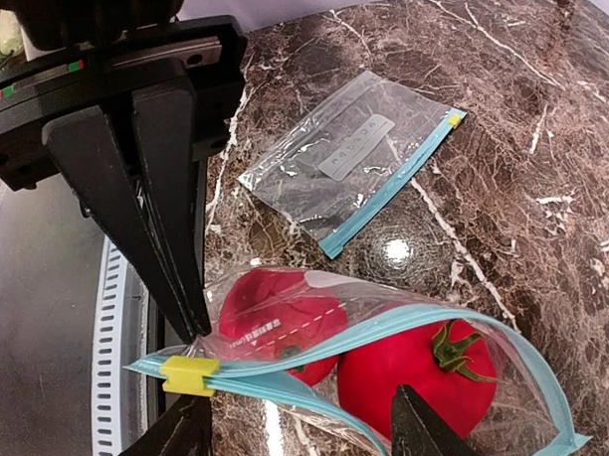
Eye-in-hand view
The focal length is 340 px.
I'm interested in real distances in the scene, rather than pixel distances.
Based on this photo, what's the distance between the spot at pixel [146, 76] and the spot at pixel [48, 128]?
0.033 m
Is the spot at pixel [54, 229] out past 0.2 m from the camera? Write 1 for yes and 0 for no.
1
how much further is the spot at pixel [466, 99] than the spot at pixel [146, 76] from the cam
0.229 m
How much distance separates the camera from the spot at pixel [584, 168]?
0.248 m
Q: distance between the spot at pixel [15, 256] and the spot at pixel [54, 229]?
0.094 m
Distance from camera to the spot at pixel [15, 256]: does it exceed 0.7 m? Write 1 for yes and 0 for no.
0
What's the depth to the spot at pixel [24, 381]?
0.268 m
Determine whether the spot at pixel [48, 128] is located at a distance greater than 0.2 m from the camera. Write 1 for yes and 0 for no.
0
